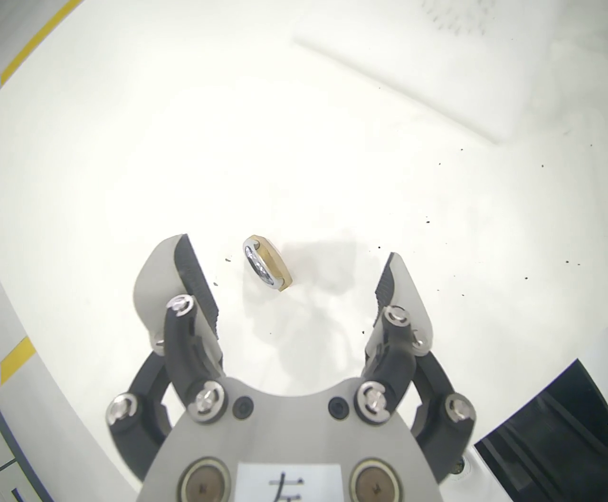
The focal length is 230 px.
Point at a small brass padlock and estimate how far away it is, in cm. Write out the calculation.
Position in the image: (267, 262)
Edge pixels: (250, 236), (283, 289)
Apparent size = sqrt((283 - 250)**2 + (289 - 236)**2) = 62 px
Actual size ~ 4.5 cm
Depth = focal length * actual size / apparent size = 230 * 4.5 / 62 = 16.7 cm
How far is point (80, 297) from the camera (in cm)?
20.8
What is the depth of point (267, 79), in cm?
19.2
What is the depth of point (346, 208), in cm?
18.8
